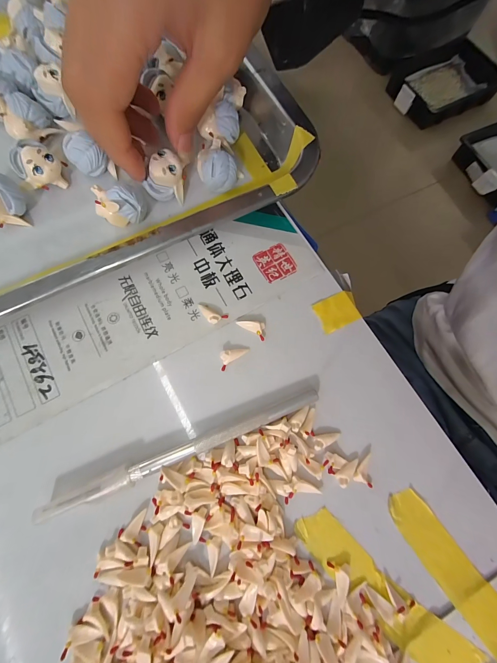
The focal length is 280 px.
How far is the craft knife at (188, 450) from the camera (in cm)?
14.4
